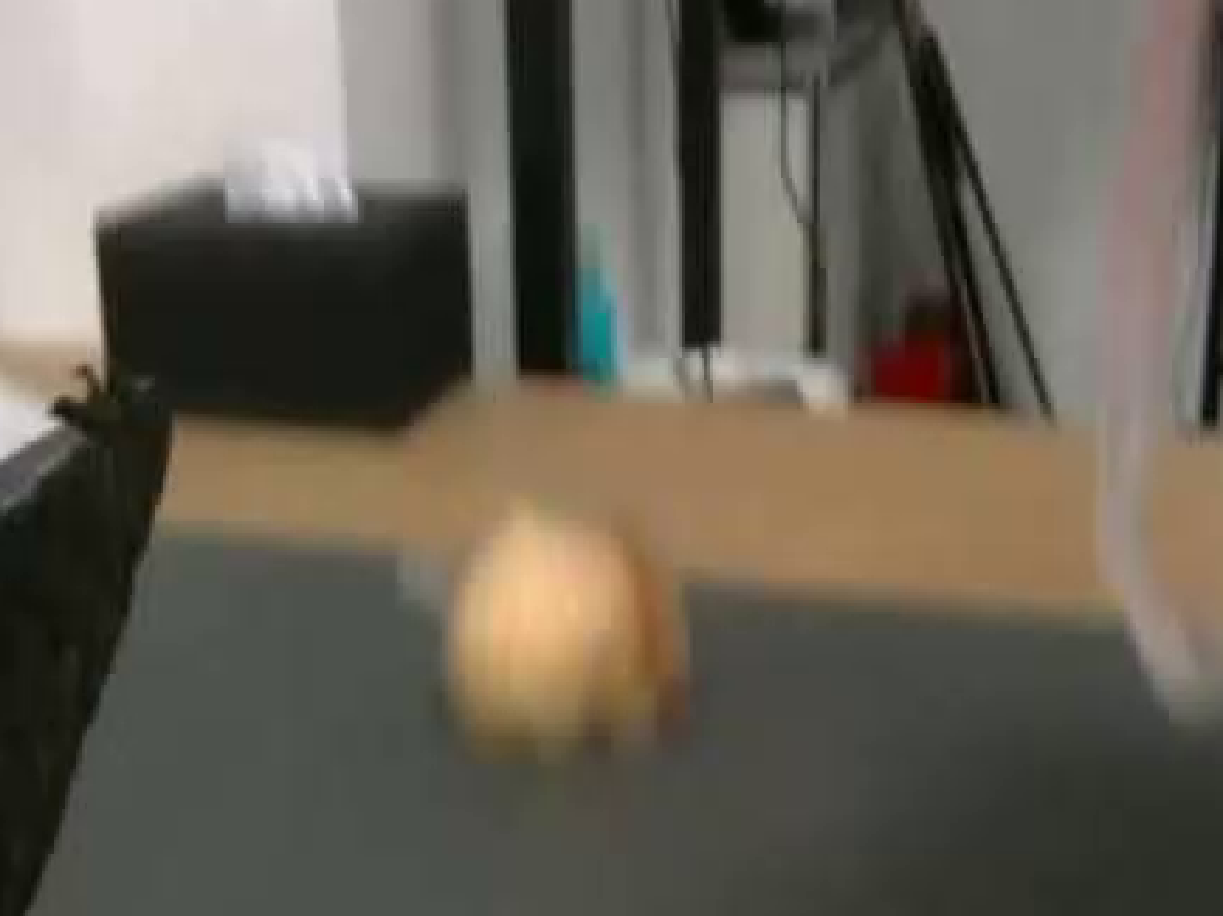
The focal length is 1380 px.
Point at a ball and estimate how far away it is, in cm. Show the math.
Location: (559, 632)
Opposite edges: (446, 631), (683, 631)
Size in pixels = 683 - 446 = 237 px
True size ≈ 9.0 cm
Distance from the camera = focal length * true size / size in pixels = 1380 * 9.0 / 237 = 52.4 cm
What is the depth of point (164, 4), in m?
0.943
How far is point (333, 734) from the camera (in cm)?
52.7
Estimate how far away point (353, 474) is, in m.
0.758
